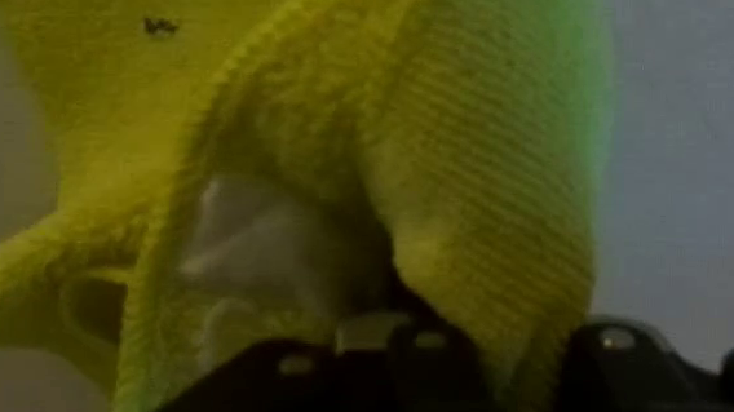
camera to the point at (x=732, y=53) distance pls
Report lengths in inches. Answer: 9.1 inches, roughly.
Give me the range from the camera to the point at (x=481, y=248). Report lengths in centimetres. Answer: It's roughly 13.6 centimetres from the lens.
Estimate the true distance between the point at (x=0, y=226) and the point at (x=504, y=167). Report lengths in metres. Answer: Straight line: 0.172 metres.
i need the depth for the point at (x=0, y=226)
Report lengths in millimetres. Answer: Somewhere near 256 millimetres.
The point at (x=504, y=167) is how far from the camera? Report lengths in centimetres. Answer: Depth: 13.5 centimetres.
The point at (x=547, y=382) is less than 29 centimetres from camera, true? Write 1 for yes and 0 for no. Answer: 1
